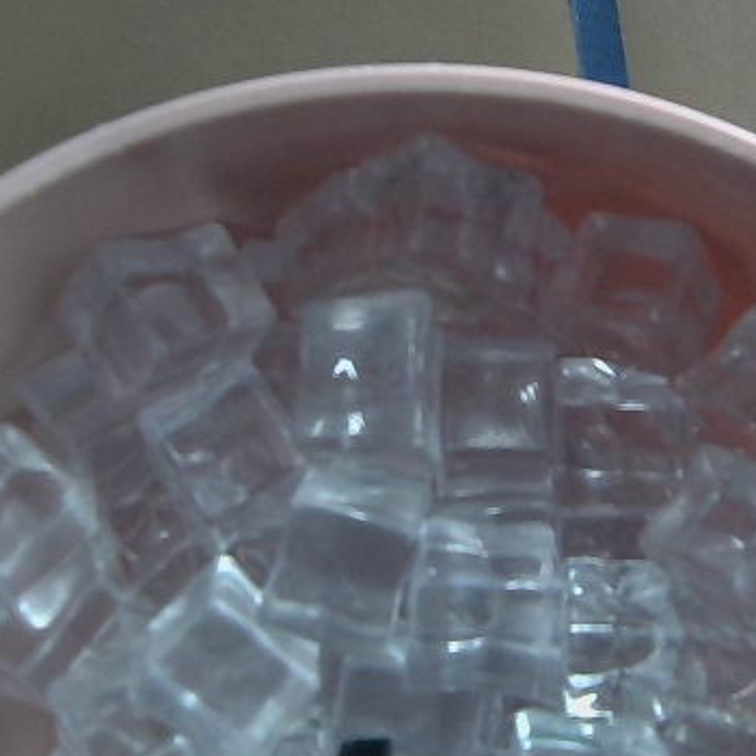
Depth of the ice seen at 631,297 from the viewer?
174 mm

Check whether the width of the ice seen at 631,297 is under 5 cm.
yep

